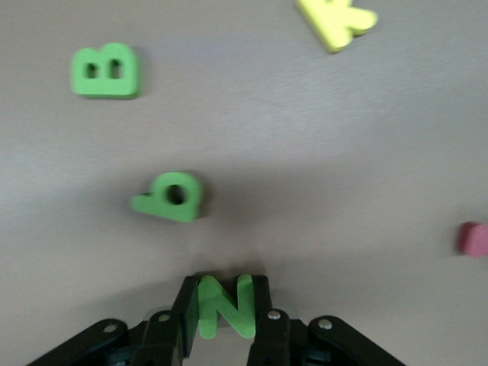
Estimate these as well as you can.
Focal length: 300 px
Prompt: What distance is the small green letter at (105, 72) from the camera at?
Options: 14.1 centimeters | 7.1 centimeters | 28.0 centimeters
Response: 14.1 centimeters

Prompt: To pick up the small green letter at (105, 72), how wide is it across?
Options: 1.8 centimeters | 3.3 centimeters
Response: 3.3 centimeters

